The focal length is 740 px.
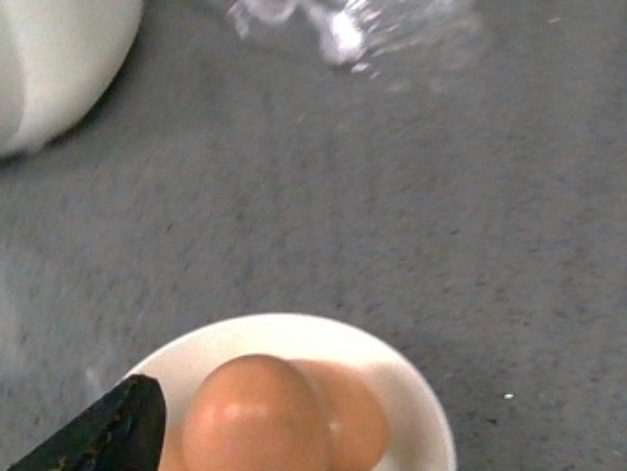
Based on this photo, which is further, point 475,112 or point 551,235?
point 475,112

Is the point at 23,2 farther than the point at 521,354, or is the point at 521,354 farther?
the point at 23,2

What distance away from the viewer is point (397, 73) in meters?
0.474

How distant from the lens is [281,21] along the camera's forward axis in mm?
505

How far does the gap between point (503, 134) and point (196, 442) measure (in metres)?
0.281

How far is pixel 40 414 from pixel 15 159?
17.8 centimetres

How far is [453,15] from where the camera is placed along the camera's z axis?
0.469 metres

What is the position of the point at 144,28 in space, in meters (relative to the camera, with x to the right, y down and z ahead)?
(-0.118, -0.145, 0.533)

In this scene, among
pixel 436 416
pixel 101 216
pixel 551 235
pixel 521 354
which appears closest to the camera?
pixel 436 416

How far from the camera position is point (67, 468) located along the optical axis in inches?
3.23

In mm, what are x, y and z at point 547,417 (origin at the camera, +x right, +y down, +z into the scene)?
(91, 71, 280)

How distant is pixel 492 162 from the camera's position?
0.400 m

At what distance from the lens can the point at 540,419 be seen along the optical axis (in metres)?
0.279

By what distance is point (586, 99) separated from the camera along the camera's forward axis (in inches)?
17.37

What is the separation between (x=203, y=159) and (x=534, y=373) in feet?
0.712

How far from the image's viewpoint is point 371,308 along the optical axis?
32.9 centimetres

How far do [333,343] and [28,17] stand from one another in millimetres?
223

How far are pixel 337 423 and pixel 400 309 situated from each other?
95mm

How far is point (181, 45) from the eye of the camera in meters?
0.513

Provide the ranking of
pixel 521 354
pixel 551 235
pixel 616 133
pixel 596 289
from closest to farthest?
1. pixel 521 354
2. pixel 596 289
3. pixel 551 235
4. pixel 616 133

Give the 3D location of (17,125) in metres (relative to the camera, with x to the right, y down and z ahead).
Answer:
(-0.146, -0.055, 0.384)

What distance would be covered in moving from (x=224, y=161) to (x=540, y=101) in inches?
7.63

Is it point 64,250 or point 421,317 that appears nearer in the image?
point 421,317
